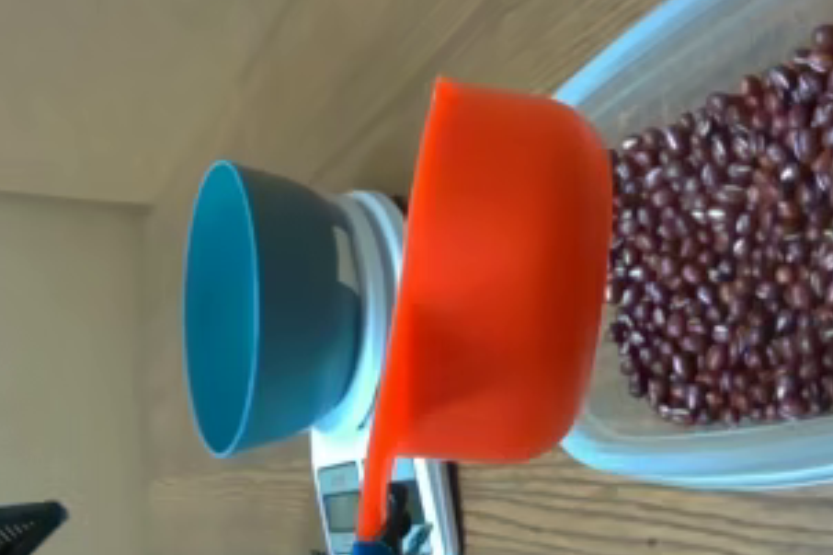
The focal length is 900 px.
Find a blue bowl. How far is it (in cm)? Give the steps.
Pixel: (271, 307)
Edge pixels: (273, 175), (273, 440)
Apparent size = 440 - 175 = 265 px
Actual size ≈ 14.0 cm
Distance = focal length * actual size / apparent size = 900 * 14.0 / 265 = 47.5 cm
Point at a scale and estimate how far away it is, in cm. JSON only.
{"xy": [370, 247], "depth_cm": 48.6}
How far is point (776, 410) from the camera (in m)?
0.237
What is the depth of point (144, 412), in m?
1.253
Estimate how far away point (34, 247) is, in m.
1.200
